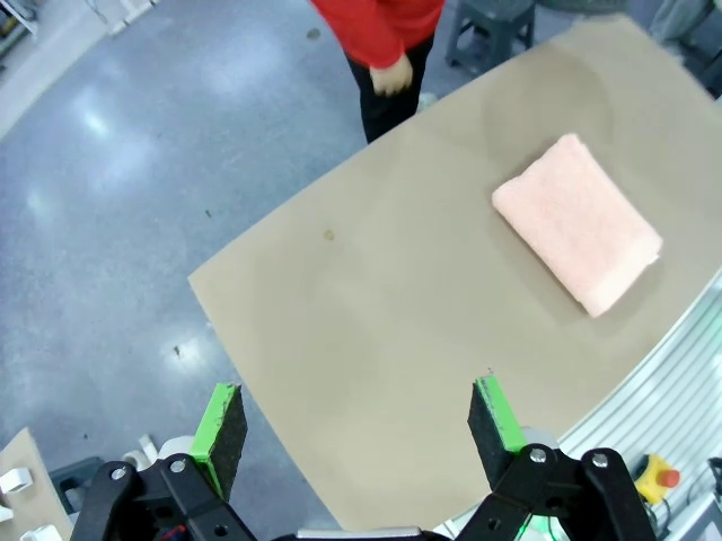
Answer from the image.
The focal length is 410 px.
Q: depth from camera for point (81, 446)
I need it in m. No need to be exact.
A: 1.60 m
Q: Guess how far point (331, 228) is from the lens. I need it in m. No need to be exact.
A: 0.70 m
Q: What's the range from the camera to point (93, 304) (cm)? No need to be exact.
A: 175 cm
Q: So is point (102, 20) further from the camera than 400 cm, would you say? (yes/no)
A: no
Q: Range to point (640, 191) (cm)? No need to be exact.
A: 63 cm
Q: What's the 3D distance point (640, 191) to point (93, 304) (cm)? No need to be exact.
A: 220 cm
